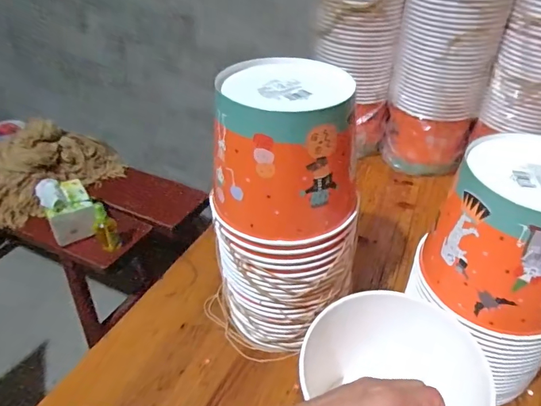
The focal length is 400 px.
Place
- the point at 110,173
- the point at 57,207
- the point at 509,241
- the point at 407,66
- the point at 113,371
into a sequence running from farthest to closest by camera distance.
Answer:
the point at 110,173
the point at 57,207
the point at 407,66
the point at 113,371
the point at 509,241

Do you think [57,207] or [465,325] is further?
[57,207]

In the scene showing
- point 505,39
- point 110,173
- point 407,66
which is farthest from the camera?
point 110,173

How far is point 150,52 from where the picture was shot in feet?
4.067

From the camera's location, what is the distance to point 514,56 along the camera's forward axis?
607 millimetres

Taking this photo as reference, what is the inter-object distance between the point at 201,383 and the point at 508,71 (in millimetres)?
655

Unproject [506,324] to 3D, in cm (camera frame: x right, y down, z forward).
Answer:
(21.6, 11.0, 33.8)

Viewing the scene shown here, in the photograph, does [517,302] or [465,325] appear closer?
[517,302]

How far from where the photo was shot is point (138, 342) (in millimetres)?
515

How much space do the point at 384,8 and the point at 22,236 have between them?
990mm

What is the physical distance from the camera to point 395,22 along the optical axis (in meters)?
0.681

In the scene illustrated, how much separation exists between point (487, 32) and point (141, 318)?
0.670 metres

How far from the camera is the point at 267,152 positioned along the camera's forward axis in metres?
0.348

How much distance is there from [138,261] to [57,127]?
41.6 cm

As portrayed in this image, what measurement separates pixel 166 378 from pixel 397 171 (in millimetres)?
580

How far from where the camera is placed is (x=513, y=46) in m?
0.603

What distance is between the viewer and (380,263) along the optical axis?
613 mm

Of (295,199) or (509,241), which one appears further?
(295,199)

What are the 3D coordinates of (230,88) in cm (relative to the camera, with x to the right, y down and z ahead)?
(-3.5, -10.6, 38.0)

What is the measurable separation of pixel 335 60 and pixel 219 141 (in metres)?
0.461

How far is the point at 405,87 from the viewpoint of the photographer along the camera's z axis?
716mm

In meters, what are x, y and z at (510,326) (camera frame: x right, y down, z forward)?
(0.220, 0.113, 0.338)

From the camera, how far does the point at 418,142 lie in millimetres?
734
